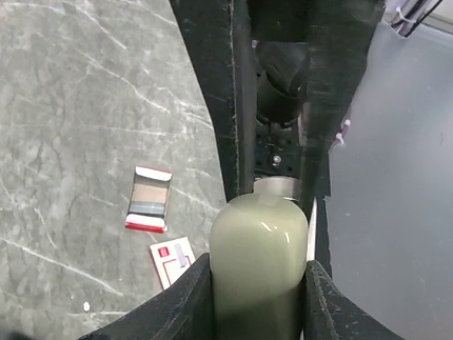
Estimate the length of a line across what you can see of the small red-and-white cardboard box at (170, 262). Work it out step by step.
True size ~ 3.8 cm
Edge pixels: (156, 267), (193, 255)
Size in pixels = sqrt((193 - 156)**2 + (267 - 255)**2) = 39 px
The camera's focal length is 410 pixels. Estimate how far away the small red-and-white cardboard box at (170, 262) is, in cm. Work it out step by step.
Depth = focal length * true size / size in pixels = 410 * 3.8 / 39 = 39.9 cm
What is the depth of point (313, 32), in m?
0.11
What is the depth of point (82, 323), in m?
0.37
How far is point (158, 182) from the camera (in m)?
0.45
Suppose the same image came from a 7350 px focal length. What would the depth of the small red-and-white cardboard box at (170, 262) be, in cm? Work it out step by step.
Depth = focal length * true size / size in pixels = 7350 * 3.8 / 39 = 716.2 cm
